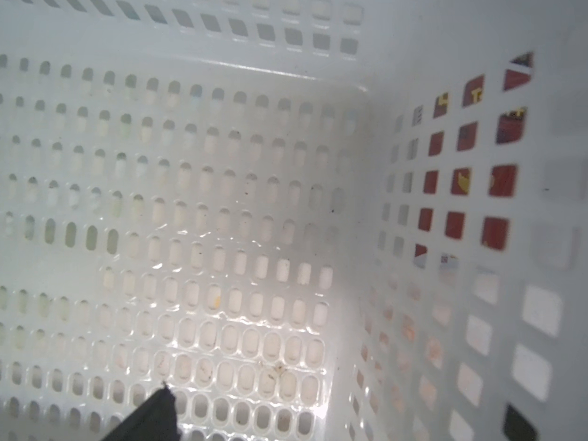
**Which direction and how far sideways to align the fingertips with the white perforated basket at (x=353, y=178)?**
right: 1.3 cm

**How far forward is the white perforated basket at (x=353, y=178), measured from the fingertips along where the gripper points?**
8.1 cm

